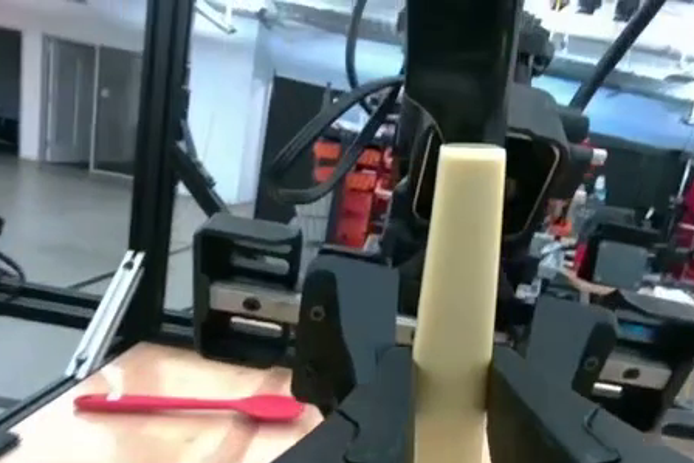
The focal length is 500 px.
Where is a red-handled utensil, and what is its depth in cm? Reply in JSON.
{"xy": [262, 408], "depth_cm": 48.1}
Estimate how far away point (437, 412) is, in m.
0.098
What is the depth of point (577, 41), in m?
4.447
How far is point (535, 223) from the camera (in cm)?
18.2
